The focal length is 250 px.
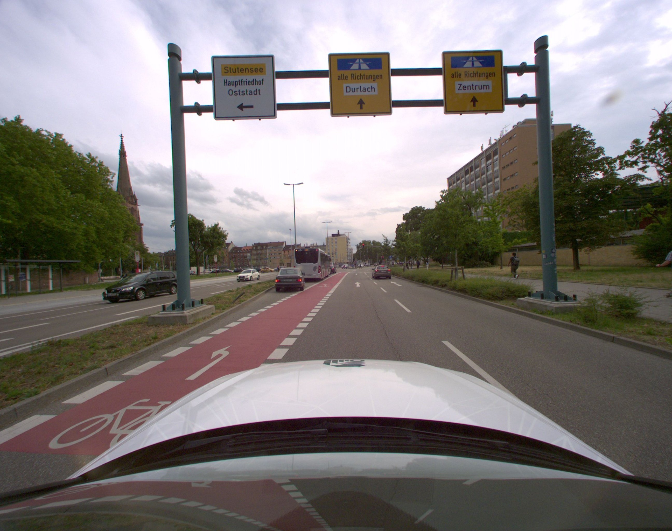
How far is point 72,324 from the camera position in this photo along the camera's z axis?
7979mm

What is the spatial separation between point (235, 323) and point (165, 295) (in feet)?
43.7

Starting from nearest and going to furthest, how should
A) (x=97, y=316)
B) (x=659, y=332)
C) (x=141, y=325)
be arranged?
(x=659, y=332), (x=141, y=325), (x=97, y=316)

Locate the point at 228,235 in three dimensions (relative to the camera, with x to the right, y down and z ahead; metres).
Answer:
(-21.56, -5.46, 48.06)

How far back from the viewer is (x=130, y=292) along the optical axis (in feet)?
47.0

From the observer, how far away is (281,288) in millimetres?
15384

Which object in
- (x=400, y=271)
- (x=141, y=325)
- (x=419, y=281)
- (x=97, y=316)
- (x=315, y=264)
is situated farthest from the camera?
(x=400, y=271)

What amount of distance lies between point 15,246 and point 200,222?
20.2 m

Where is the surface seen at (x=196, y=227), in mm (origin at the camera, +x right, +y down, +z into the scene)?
(-24686, -6216, 43141)

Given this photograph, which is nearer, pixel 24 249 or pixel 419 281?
pixel 419 281

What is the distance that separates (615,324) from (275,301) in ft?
33.7

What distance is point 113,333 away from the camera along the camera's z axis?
18.3 ft

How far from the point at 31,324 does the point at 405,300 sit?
44.2ft

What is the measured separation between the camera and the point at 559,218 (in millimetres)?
23034

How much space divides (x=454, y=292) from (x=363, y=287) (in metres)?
6.70

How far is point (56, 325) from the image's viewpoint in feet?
26.6

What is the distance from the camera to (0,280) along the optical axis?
55.8 feet

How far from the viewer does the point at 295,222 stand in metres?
33.3

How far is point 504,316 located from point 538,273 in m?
14.8

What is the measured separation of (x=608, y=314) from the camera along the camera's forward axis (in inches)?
240

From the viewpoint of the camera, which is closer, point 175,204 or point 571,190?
point 175,204

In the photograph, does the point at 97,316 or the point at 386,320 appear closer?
the point at 386,320

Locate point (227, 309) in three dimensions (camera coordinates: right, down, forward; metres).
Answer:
(-3.81, 1.51, 8.48)
